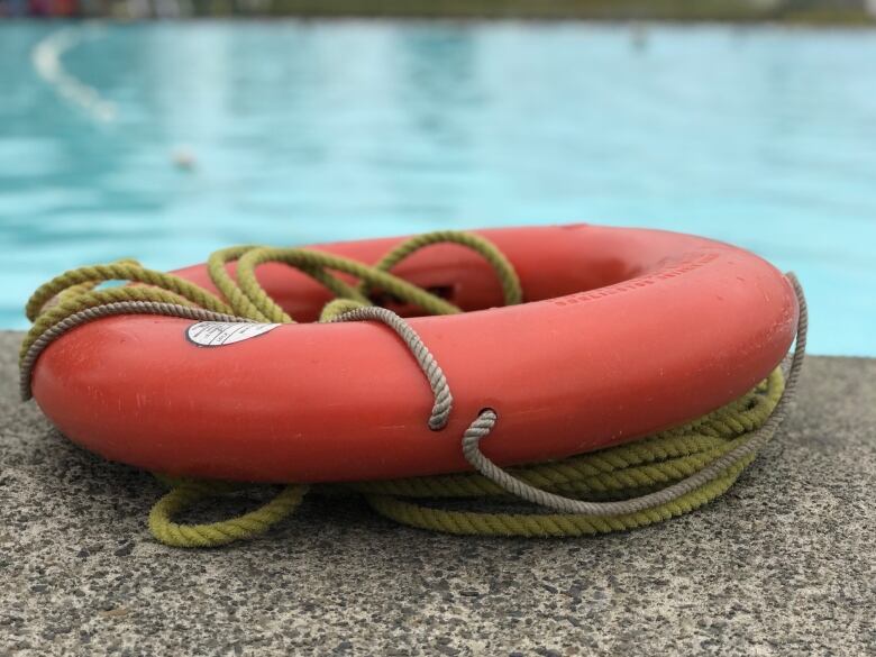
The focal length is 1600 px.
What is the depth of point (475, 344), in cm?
141.9
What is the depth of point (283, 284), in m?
1.876
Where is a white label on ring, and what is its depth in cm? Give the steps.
Pixel: (225, 332)
Edges: (185, 335), (281, 325)
Apparent size = √((281 - 185)² + (335 - 325)²) = 97 px
Physical size ≈ 8.9 cm
Distance = focal length · physical size / apparent size = 1600 · 8.9 / 97 = 146.8 cm
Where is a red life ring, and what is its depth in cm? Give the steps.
Pixel: (374, 393)
Edges: (43, 410), (795, 315)
Apparent size = √((795 - 43)² + (410 - 315)²) = 758 px
Physical size ≈ 68.6 cm
Distance = focal length · physical size / apparent size = 1600 · 68.6 / 758 = 144.8 cm
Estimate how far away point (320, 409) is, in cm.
139.4
